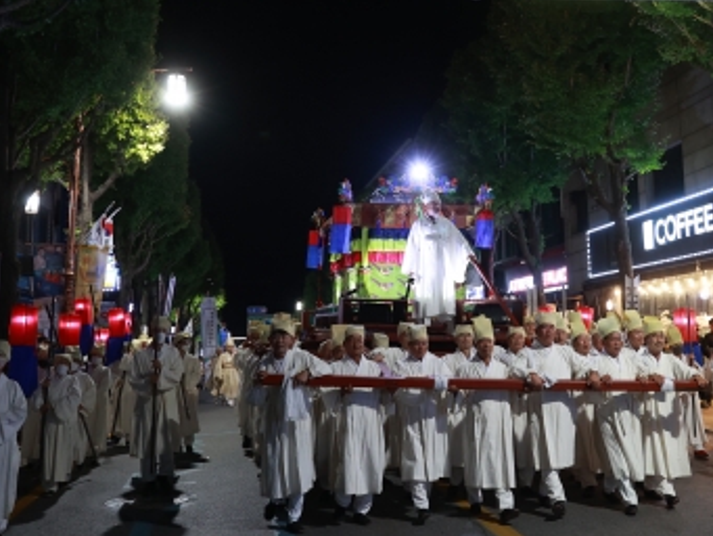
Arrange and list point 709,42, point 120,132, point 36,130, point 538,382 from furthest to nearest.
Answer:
1. point 120,132
2. point 36,130
3. point 709,42
4. point 538,382

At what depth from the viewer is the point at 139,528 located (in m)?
9.25

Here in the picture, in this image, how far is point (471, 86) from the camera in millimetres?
29476

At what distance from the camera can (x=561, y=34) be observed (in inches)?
808

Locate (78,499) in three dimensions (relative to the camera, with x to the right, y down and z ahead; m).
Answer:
(-3.31, 2.76, 11.31)

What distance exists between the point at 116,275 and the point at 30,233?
469 cm

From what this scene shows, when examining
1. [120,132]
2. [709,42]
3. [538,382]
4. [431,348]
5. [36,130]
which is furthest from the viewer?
[120,132]

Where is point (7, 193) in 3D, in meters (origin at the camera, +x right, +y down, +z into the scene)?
(-6.66, -1.46, 17.72)

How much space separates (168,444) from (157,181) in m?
27.0

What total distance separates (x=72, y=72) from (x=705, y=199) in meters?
15.4

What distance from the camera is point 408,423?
360 inches

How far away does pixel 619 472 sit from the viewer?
8964mm

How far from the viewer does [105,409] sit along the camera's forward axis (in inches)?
607

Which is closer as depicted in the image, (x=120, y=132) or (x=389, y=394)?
(x=389, y=394)

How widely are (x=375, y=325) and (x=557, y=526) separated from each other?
7.53 m

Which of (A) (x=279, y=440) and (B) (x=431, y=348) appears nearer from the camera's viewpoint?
(A) (x=279, y=440)

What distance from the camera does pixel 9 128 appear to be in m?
17.7

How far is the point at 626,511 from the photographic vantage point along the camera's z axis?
29.3 feet

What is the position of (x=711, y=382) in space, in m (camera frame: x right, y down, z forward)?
(5.55, 1.78, 13.61)

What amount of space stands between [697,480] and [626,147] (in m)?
12.7

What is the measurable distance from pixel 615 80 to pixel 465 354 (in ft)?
43.0

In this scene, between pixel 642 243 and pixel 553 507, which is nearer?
pixel 553 507

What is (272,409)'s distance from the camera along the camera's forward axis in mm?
9117
